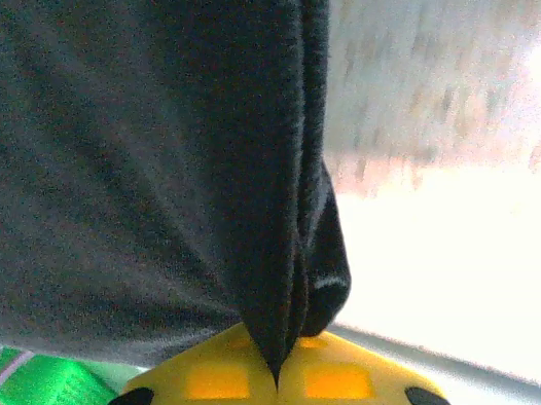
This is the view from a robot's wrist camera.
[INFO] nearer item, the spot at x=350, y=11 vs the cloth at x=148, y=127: spot at x=350, y=11
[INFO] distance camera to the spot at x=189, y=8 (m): 0.080
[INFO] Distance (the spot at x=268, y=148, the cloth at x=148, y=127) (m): 0.040
